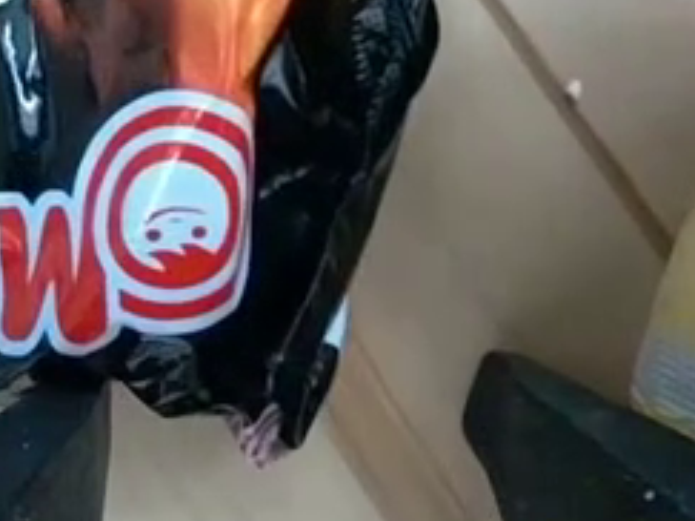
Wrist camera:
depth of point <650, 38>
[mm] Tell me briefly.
Looks like 92 millimeters.

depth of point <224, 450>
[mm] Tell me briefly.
Looks like 103 millimeters.

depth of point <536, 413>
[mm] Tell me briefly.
Looks like 95 millimeters.

